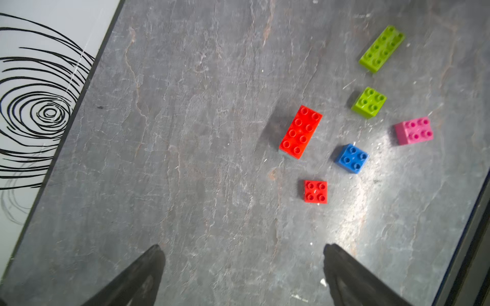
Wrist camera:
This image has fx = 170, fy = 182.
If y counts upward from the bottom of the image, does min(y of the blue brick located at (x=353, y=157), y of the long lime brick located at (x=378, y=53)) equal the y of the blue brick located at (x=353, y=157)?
yes

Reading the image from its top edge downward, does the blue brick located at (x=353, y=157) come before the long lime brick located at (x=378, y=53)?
no

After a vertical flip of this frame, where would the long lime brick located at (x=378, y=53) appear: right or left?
right

